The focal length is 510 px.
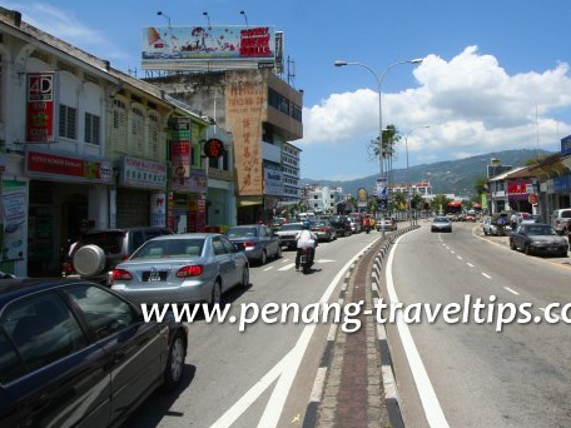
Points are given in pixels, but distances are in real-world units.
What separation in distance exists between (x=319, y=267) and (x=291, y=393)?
13547 mm

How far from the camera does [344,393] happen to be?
555 centimetres

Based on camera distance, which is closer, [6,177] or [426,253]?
[6,177]

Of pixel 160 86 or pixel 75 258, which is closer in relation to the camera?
pixel 75 258

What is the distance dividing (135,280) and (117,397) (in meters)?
5.55

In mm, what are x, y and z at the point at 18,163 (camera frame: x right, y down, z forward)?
(-7983, -1606, 17019)

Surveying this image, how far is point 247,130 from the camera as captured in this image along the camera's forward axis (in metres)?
52.1

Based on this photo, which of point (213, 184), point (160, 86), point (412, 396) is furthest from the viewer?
point (160, 86)

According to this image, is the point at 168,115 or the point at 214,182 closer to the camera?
the point at 168,115

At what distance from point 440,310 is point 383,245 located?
17.4 meters

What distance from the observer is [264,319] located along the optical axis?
10.0m

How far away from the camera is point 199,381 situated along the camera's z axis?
21.5 ft

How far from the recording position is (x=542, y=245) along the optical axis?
2121 cm

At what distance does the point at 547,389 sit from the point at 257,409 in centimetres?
317

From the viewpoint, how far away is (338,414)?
500 centimetres

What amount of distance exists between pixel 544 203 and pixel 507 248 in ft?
75.6

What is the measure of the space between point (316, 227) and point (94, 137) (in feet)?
55.9

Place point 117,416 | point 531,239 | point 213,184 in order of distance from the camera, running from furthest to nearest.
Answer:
point 213,184 → point 531,239 → point 117,416

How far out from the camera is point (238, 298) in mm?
12570

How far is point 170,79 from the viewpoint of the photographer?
53.6 metres

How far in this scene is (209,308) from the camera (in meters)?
10.7

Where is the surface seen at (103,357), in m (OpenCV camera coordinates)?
(-1.46, 1.17, 4.60)

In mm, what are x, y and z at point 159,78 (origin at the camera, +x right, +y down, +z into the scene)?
(-12618, -14059, 54385)
